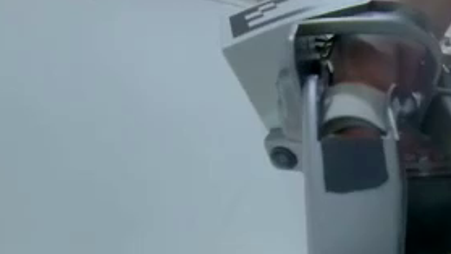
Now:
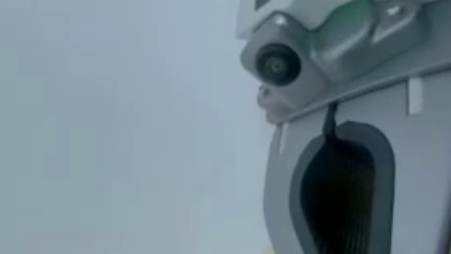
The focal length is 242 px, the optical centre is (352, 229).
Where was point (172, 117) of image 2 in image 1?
[179, 155]
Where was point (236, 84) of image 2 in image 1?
[231, 107]
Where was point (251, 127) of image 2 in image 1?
[256, 143]
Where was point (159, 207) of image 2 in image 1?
[192, 244]
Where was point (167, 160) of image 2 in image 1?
[187, 198]
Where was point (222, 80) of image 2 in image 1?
[216, 106]
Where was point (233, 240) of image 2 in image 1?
out of view
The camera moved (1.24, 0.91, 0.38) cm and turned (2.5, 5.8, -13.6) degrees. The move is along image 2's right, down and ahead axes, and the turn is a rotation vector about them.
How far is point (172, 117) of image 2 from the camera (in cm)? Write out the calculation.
In image 1: (179, 155)
Lens distortion: too large to triangulate
Depth by eye ≈ 50.0 cm
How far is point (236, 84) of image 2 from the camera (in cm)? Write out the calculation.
In image 1: (231, 107)
Lens distortion: too large to triangulate
Depth by eye ≈ 78.6 cm
